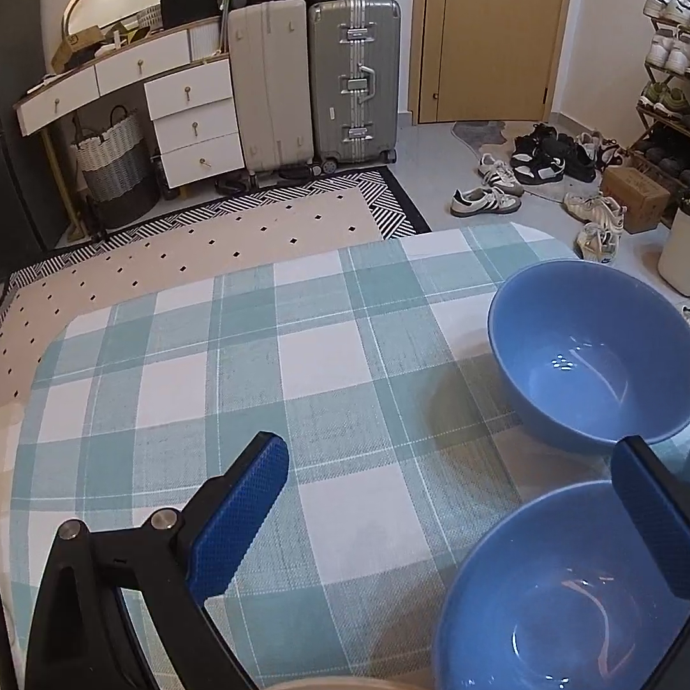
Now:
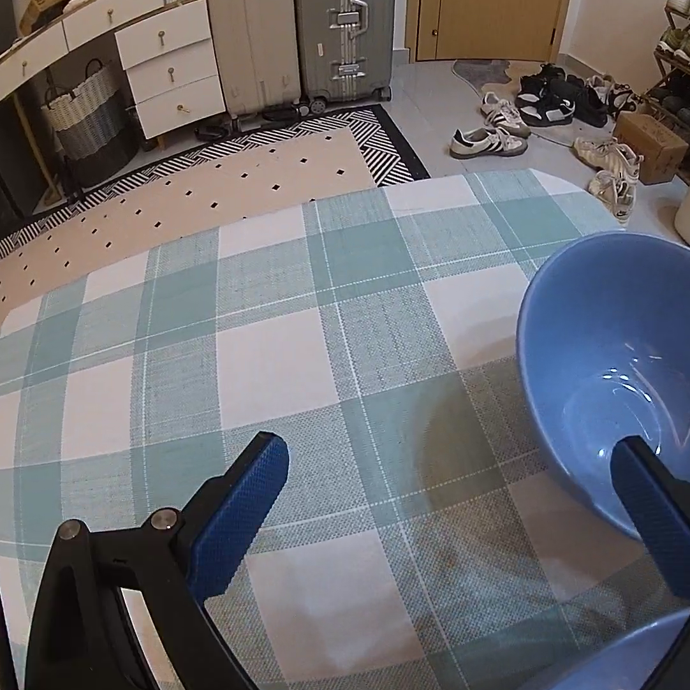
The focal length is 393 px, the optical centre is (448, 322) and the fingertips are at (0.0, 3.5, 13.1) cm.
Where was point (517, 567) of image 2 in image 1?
[499, 491]
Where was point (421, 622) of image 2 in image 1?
[429, 529]
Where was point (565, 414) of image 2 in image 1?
[531, 382]
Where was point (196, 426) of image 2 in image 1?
[263, 398]
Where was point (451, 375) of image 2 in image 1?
[451, 364]
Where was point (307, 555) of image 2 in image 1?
[345, 481]
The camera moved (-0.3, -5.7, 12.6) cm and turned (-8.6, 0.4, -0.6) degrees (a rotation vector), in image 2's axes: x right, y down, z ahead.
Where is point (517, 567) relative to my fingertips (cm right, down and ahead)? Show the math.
Match in image 1: (499, 491)
Lens distortion: too large to triangulate
Depth ~ 20.9 cm
Right of the camera ~ 4.4 cm
Down from the camera ~ 15.5 cm
From the fingertips = (right, down, depth) - fingertips = (4.4, 15.5, 20.9) - (0.0, 3.5, 13.1) = (4.4, 12.0, 7.8) cm
Would the fingertips close on that exact spot? no
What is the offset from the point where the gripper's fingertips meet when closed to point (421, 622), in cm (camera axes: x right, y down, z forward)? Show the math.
Match in image 1: (429, 529)
Lens distortion: too large to triangulate
Depth ~ 18.6 cm
Right of the camera ~ -1.6 cm
Down from the camera ~ 18.2 cm
From the fingertips = (right, down, depth) - fingertips = (-1.6, 18.2, 18.6) - (0.0, 3.5, 13.1) = (-1.6, 14.7, 5.5) cm
Would the fingertips close on that exact spot? no
